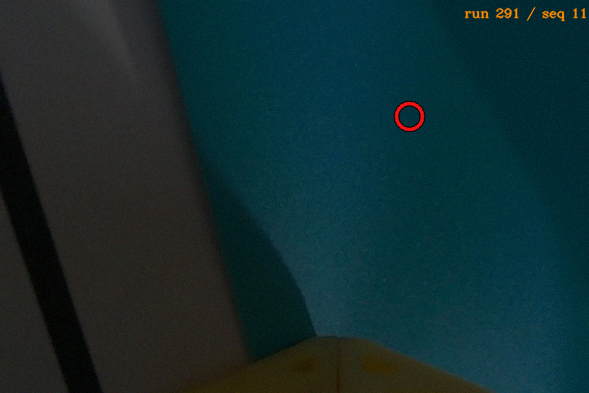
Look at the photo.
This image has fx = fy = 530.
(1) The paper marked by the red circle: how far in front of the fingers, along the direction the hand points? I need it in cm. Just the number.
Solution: 2.6
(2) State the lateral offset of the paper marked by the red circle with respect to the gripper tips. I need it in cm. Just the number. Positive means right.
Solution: 1.4
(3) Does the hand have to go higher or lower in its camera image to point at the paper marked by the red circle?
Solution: up
